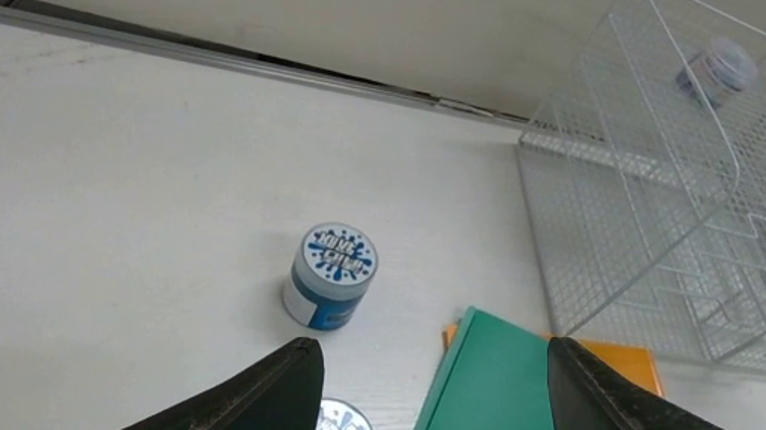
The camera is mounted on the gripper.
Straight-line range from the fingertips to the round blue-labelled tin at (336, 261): 324 millimetres.
